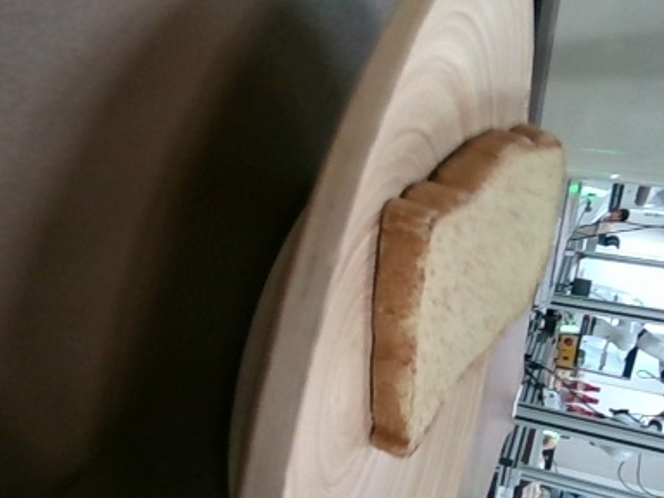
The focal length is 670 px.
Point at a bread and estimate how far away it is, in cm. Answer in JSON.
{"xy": [467, 236], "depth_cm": 21.8}
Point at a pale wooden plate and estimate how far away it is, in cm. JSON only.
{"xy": [448, 70], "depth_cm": 21.6}
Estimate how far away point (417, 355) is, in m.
0.218
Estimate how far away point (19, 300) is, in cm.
11.5
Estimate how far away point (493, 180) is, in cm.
22.3
